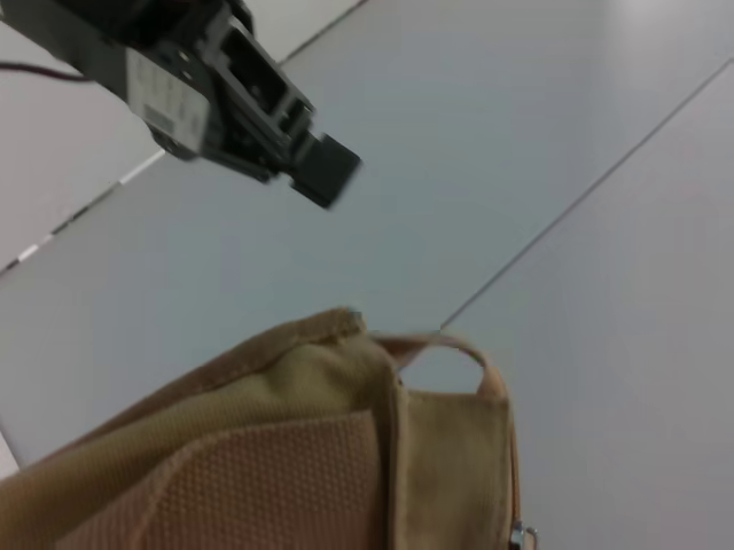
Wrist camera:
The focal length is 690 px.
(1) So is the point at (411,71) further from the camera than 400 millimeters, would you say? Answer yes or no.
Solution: yes
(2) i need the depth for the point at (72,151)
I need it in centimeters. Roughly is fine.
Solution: Estimated at 70 centimeters.
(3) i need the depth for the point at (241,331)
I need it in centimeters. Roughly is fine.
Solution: I'd say 59 centimeters.
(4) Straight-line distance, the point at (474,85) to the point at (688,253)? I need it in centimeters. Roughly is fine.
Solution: That's roughly 28 centimeters.
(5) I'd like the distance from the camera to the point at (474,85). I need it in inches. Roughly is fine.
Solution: 27 inches.
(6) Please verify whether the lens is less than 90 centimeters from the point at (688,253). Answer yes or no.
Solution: yes
